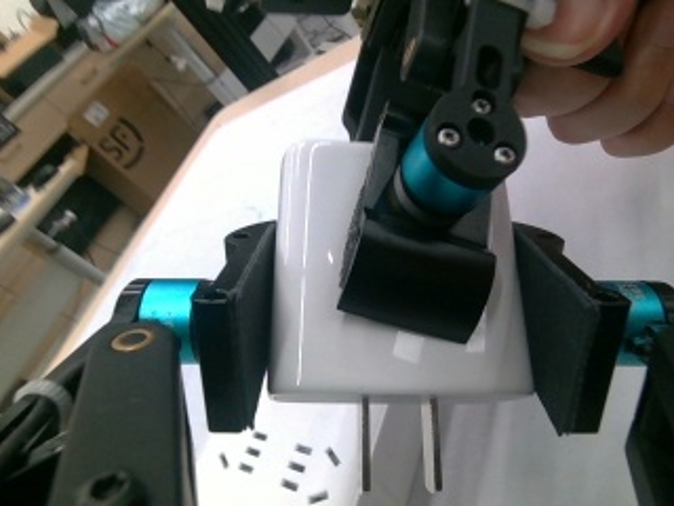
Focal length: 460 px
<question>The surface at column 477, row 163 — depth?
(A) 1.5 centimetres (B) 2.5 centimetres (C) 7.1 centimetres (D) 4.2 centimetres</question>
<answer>C</answer>
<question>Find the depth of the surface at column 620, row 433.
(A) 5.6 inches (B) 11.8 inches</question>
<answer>A</answer>
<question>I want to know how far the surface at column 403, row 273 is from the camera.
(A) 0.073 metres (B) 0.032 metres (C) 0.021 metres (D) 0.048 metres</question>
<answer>A</answer>
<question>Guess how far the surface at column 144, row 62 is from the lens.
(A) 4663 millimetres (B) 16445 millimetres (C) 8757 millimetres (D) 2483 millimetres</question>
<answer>D</answer>
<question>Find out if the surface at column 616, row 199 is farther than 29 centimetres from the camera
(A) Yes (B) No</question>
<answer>B</answer>
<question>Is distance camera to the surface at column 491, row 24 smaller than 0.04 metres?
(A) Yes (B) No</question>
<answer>B</answer>
